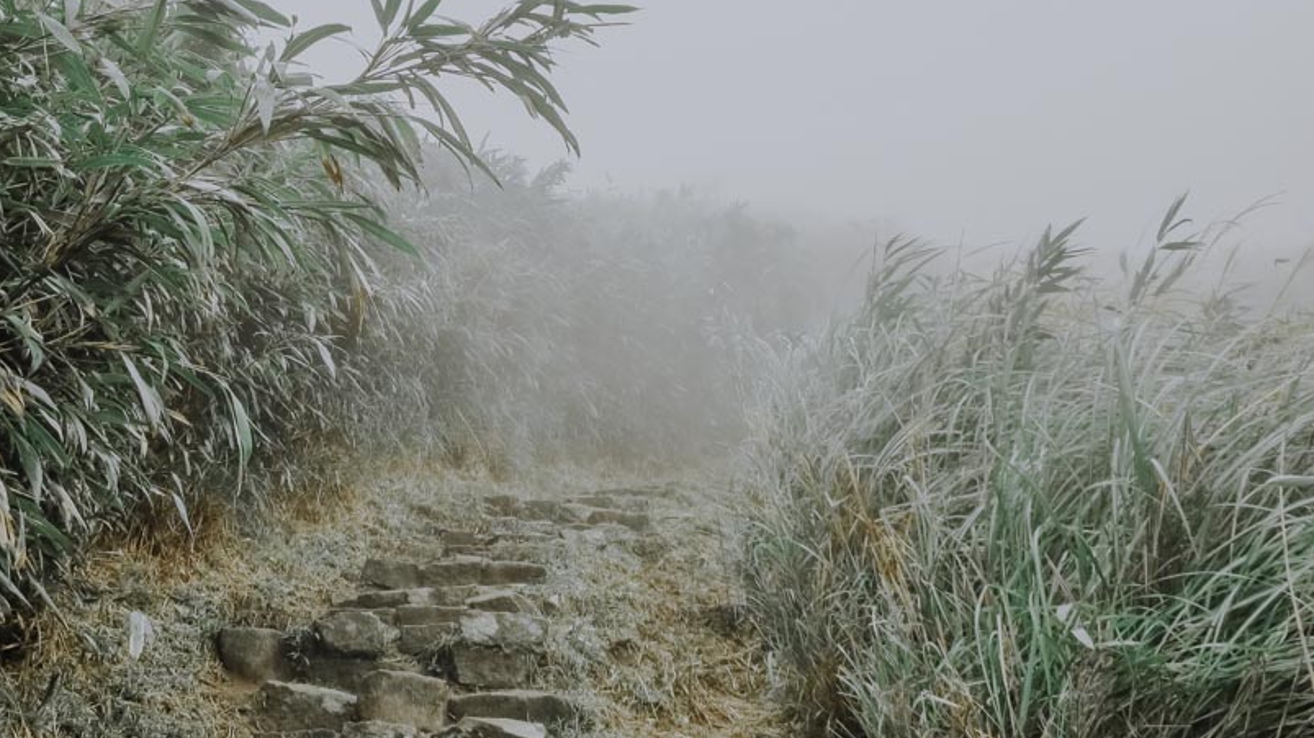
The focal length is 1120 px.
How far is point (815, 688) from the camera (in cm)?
277.5
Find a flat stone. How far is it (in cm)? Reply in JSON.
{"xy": [514, 706], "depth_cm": 289.8}
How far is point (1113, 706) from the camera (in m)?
1.800
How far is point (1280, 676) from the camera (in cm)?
171.8
